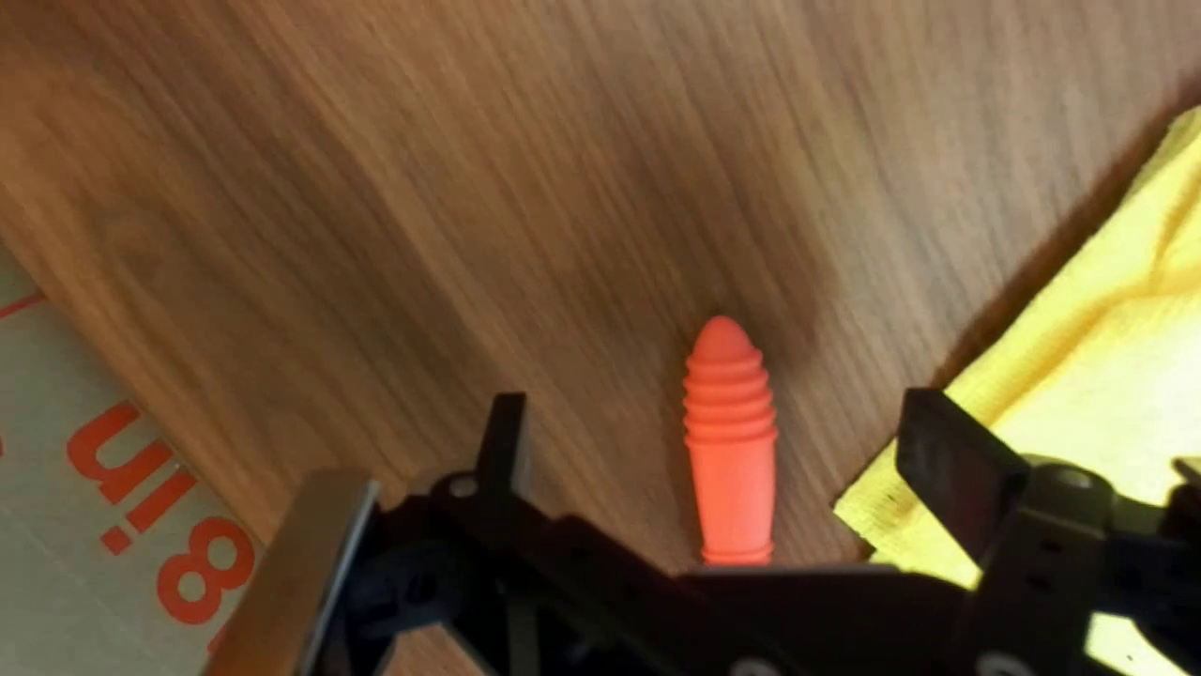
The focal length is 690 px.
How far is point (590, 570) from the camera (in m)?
0.087
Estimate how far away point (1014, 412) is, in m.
0.176
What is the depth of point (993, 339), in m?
0.183
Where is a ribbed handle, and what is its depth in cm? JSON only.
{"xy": [729, 469], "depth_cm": 18.2}
